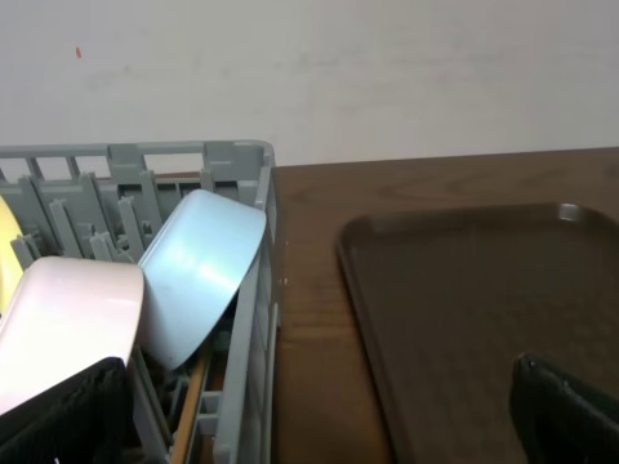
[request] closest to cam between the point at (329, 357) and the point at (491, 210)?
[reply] the point at (329, 357)
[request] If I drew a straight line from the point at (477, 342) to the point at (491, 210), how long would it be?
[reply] 19.7 cm
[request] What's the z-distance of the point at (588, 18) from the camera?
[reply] 55.1 cm
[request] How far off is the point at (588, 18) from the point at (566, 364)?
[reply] 49.7 cm
